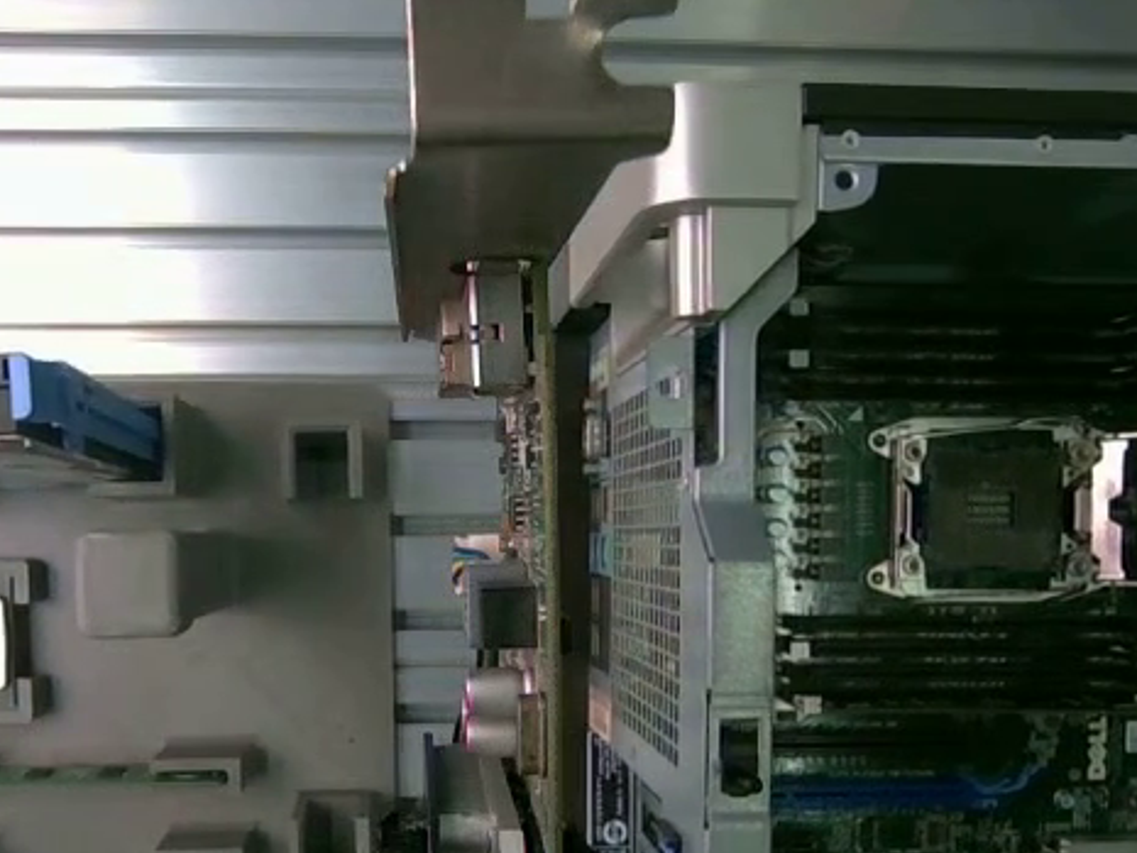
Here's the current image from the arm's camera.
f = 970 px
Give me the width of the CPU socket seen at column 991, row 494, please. The physical width of the CPU socket seen at column 991, row 494 comes out to 7.9 cm.
